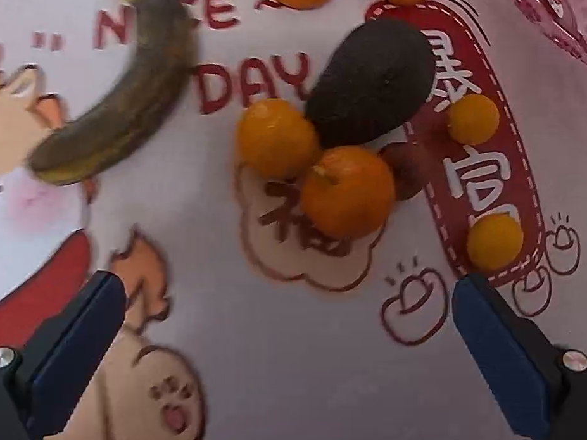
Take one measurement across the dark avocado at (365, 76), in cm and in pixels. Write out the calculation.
Physical size ≈ 5.3 cm
Edge pixels: (345, 38), (393, 128)
Apparent size = sqrt((393 - 345)^2 + (128 - 38)^2) = 102 px
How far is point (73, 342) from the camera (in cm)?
7.7
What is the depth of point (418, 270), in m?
0.20
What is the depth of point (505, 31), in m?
0.28
